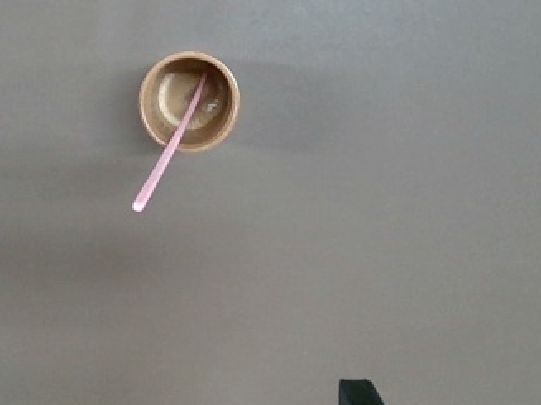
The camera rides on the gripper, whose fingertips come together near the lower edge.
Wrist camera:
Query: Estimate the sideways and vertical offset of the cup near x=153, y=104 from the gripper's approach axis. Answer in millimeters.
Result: You'd move 20 mm left and 61 mm up.
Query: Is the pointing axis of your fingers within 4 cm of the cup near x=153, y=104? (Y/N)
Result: N
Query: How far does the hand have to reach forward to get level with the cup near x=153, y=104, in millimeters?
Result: About 412 mm along the axis.
